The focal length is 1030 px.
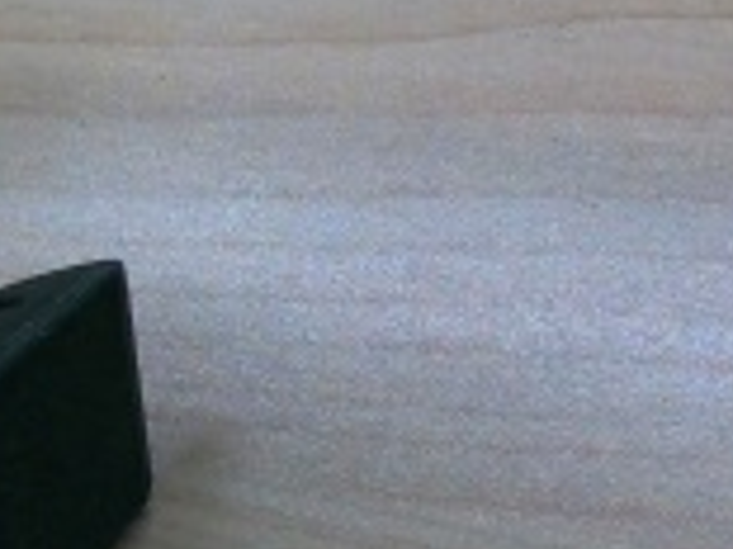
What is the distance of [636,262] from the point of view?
0.135 m

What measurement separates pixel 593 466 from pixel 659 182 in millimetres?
42

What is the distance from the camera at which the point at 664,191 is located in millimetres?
140

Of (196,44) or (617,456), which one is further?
(196,44)

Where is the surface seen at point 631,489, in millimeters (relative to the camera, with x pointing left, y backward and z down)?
(-32, -123, 26)

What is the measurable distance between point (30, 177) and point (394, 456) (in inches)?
2.74

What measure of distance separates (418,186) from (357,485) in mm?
43

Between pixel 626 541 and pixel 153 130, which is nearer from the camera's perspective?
pixel 626 541

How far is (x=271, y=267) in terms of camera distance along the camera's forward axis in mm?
145

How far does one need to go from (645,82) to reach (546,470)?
0.062 meters

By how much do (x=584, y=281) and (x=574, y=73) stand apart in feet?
0.119

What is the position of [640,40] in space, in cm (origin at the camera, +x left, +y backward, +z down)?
(-4.2, -15.3, -3.6)

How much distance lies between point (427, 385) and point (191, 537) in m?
0.034

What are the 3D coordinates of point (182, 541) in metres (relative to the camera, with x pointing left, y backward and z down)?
(0.020, -0.121, 0.030)

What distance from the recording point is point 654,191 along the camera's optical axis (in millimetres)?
140

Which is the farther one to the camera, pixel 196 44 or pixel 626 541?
pixel 196 44

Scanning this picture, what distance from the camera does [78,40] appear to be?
169 mm

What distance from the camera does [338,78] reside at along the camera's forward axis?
0.159m

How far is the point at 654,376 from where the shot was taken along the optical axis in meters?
0.129

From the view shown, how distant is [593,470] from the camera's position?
0.408 ft

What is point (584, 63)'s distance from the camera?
0.502 ft
